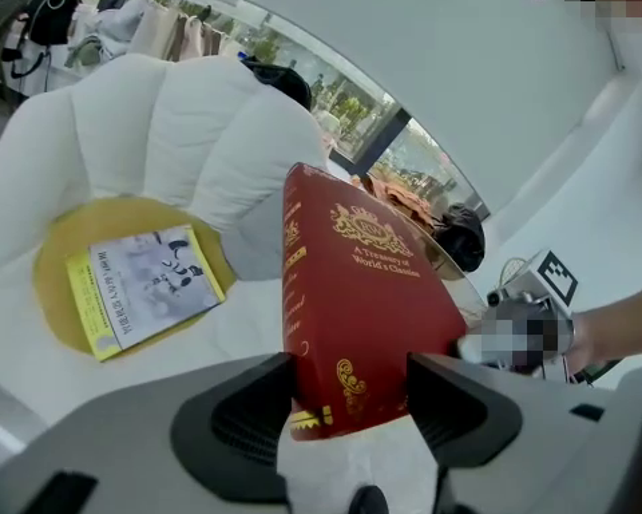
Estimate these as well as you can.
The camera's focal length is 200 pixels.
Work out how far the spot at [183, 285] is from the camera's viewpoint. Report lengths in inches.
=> 13.9 inches
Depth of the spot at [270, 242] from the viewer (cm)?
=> 43.7 centimetres
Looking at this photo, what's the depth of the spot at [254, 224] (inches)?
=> 17.6 inches
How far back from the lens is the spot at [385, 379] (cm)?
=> 8.7 centimetres
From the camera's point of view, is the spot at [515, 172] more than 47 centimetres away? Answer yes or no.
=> Yes
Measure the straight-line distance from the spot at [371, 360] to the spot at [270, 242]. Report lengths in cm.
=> 37.9 centimetres
